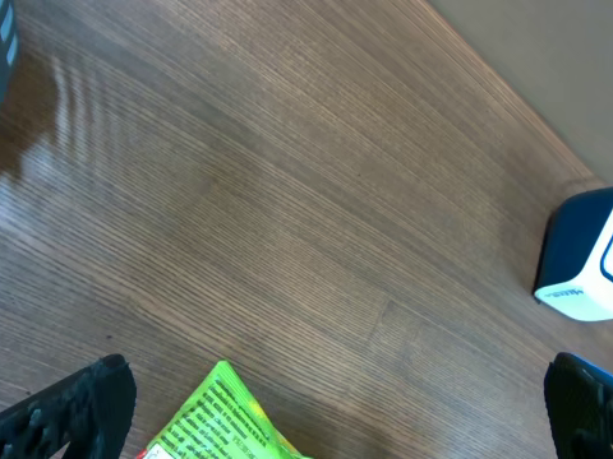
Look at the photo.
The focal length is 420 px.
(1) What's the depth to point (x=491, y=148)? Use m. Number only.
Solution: 0.407
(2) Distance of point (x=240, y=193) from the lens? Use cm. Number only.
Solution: 29.8
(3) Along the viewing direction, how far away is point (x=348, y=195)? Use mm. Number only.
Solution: 332
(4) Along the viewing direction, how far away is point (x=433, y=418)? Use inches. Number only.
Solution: 12.9
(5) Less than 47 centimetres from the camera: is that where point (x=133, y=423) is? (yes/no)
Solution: Yes.
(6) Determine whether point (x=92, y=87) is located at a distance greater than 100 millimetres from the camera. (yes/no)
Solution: Yes.
